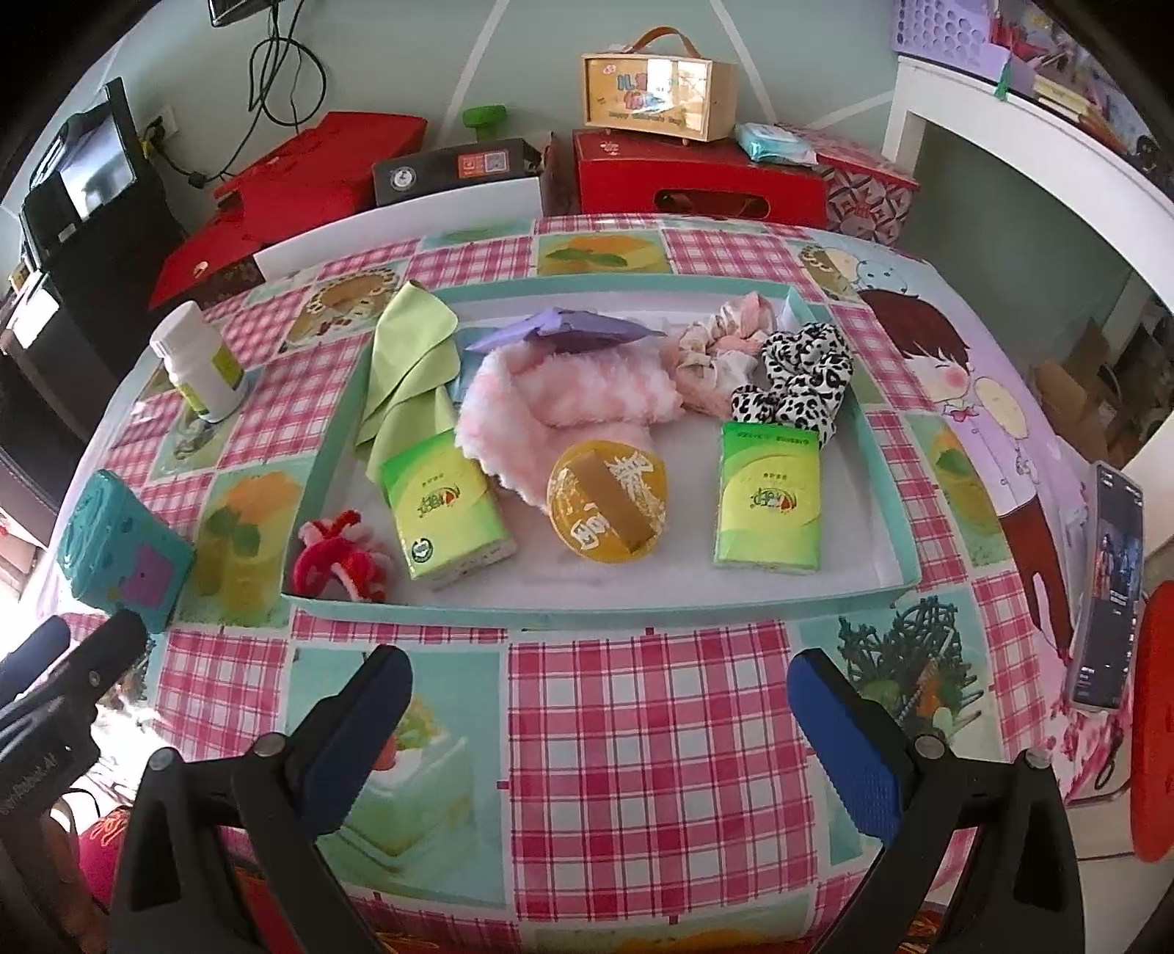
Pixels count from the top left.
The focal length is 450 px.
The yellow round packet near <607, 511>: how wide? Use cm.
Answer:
Around 4.9 cm across.
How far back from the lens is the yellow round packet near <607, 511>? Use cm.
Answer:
17.8 cm from the camera.
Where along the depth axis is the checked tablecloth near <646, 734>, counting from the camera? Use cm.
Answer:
The camera is 16.5 cm from the checked tablecloth near <646, 734>.
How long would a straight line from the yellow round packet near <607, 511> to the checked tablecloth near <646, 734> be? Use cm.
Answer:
Around 9.2 cm, point to point.
